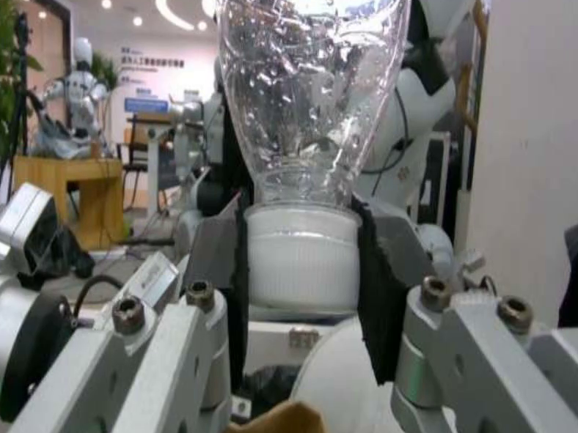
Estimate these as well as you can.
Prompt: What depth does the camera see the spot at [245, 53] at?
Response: 10.8 cm

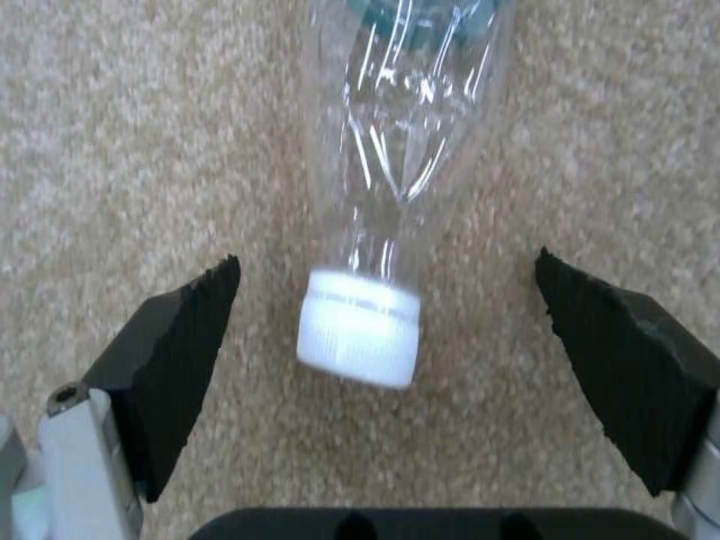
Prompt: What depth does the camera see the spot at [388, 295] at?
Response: 9.1 cm

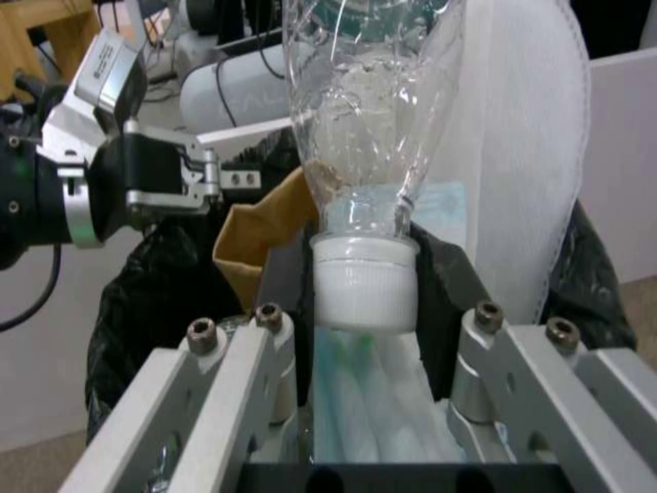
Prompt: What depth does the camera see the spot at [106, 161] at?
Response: 17.3 cm

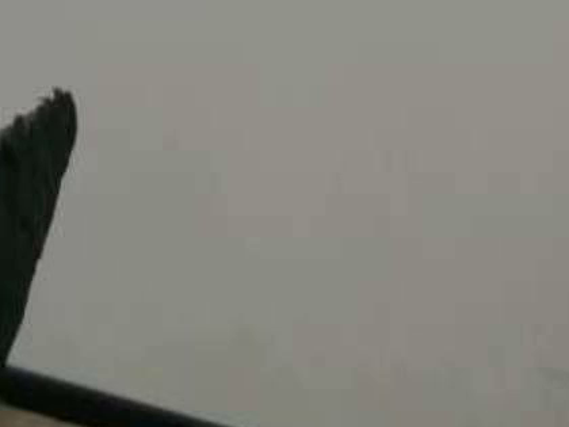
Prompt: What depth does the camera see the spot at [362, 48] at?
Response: 71.2 cm

